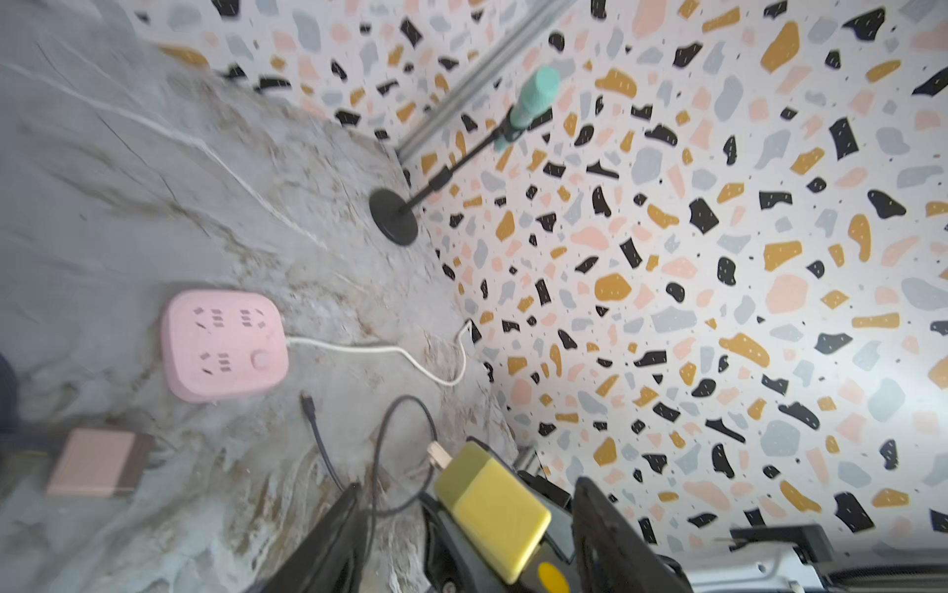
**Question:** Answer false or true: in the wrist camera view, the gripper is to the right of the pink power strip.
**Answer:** true

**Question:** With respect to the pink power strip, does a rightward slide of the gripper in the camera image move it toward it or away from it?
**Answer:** away from it

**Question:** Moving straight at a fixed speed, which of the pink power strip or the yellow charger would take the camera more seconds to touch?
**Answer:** the pink power strip

